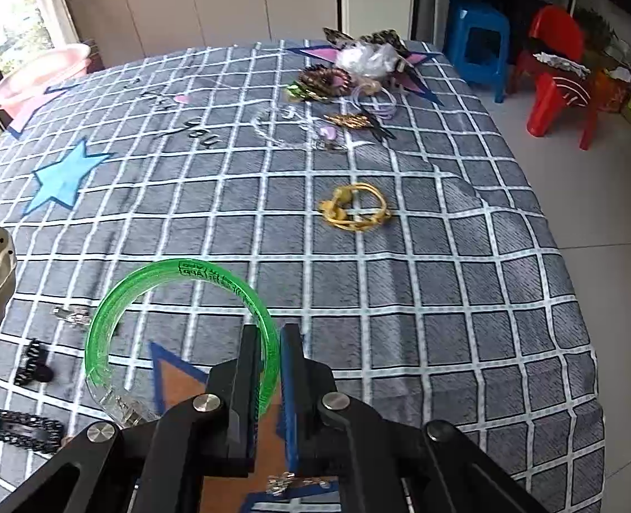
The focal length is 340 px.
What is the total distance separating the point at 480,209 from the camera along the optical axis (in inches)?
10.84

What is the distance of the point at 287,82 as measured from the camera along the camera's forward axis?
39.8cm

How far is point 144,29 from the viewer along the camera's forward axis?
111.8 cm

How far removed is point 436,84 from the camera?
409 mm

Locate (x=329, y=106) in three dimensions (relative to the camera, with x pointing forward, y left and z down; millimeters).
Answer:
(364, -19, -170)

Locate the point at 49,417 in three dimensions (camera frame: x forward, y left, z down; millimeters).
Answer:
(177, 192, 124)

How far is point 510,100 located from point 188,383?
6.030ft

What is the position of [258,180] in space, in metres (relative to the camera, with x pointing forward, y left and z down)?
(0.300, 0.050, -0.068)

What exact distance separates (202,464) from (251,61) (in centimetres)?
50.4

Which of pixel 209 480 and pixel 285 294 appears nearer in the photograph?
pixel 209 480

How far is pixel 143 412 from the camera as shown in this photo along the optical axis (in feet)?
0.37

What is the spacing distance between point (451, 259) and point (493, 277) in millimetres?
40

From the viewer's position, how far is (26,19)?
0.81 metres

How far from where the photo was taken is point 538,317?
0.23m

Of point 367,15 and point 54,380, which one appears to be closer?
point 54,380

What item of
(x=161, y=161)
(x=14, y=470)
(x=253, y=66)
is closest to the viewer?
(x=14, y=470)

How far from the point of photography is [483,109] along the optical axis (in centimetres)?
38.0

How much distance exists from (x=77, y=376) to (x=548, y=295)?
0.37 metres

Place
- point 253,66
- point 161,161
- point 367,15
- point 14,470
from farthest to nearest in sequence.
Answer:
point 367,15 > point 253,66 > point 161,161 > point 14,470

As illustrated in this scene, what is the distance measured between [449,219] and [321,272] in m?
0.12

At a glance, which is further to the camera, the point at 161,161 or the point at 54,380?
the point at 161,161

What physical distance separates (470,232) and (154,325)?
263 mm

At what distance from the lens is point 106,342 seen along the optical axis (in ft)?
0.40
